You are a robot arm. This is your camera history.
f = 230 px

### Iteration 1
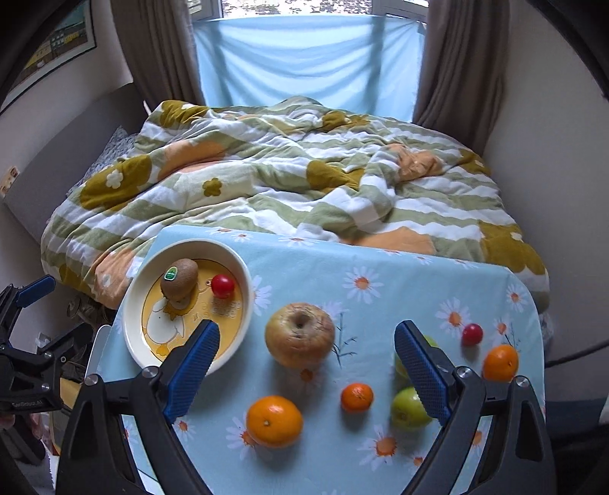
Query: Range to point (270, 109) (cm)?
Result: 98.9 cm.
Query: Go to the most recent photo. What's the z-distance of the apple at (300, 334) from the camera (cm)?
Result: I'd estimate 21.4 cm.
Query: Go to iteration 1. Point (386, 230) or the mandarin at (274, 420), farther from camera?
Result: point (386, 230)

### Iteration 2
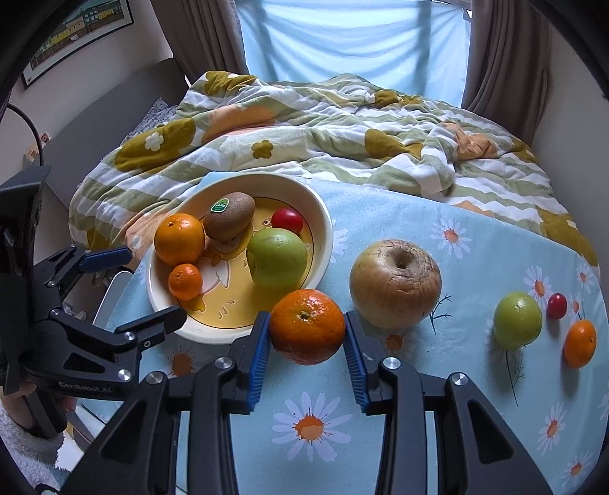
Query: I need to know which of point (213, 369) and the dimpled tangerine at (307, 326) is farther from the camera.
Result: The more distant is the dimpled tangerine at (307, 326).
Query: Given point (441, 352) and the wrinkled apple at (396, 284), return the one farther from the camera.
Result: The farther one is point (441, 352).
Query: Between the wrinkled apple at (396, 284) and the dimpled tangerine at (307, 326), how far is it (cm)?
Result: roughly 7.3 cm

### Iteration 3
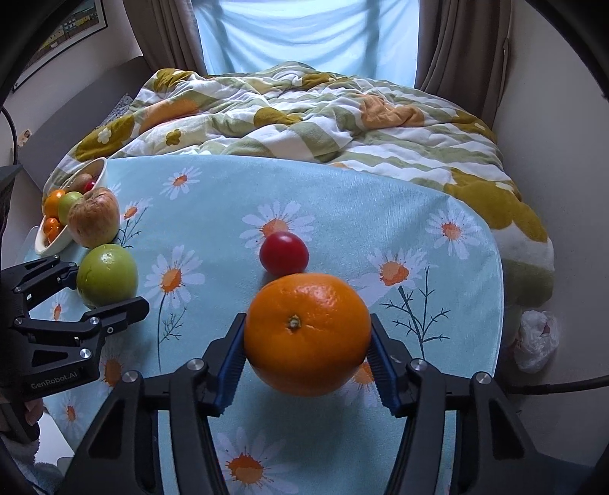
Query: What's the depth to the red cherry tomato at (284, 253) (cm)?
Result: About 14.9 cm.
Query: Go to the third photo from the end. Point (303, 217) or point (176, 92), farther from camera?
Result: Point (176, 92), by depth.
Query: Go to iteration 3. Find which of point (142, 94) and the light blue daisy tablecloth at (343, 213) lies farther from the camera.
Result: I'd go with point (142, 94).
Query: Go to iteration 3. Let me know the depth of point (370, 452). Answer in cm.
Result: I'd estimate 10.2 cm.
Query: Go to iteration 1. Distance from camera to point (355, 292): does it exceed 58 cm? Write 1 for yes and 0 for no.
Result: 0
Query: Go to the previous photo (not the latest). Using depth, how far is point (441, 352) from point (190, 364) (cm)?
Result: I get 23.2 cm.
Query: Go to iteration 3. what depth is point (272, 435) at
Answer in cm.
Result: Point (272, 435) sits about 11.3 cm away.
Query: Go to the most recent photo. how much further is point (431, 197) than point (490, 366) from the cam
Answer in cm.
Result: Looks like 10.5 cm.
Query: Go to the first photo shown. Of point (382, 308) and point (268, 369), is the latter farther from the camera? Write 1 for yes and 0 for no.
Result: 0
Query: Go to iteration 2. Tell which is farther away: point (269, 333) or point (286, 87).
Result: Point (286, 87) is farther.
